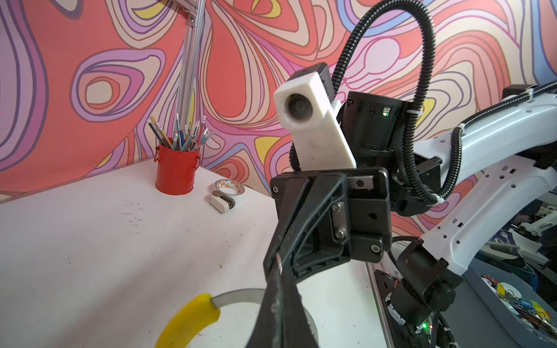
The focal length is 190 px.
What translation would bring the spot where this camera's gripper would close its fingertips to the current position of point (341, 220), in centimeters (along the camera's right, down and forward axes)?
(4.7, -1.5, 5.5)

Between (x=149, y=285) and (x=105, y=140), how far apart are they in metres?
0.409

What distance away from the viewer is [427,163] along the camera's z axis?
0.239m

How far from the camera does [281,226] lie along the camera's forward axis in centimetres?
12.8

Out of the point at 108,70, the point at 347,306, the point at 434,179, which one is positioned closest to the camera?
the point at 434,179

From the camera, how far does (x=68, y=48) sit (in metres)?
0.386

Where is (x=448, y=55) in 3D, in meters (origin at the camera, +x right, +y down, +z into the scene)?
(0.447, -0.286, 0.518)

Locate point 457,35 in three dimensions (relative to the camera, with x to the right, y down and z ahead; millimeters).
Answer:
(457, -327, 503)

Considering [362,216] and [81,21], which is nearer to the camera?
[362,216]

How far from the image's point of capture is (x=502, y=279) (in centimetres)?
61.6

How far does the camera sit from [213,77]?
0.678 metres

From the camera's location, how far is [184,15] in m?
0.605

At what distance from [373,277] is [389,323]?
4.30 inches

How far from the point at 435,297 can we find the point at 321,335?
0.202m

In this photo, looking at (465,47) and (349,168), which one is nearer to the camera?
(349,168)

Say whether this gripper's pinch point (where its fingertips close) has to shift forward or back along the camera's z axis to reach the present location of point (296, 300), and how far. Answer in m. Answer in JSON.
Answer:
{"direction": "back", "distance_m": 0.021}

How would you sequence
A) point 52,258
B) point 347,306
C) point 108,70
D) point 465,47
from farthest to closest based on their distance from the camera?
point 465,47 > point 108,70 > point 347,306 > point 52,258

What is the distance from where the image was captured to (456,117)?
551mm

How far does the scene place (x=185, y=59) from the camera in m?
0.658

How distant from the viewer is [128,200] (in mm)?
439

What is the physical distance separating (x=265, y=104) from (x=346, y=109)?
19.20 inches

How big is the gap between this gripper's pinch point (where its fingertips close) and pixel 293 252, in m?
0.024

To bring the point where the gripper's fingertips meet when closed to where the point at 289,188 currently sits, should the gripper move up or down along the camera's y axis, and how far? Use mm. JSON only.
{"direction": "up", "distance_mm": 37}

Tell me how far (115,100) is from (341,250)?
2.069 feet

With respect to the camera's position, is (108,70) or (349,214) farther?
(108,70)

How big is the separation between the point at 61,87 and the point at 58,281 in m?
0.355

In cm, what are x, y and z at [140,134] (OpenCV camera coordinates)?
(-43.4, -10.5, 60.4)
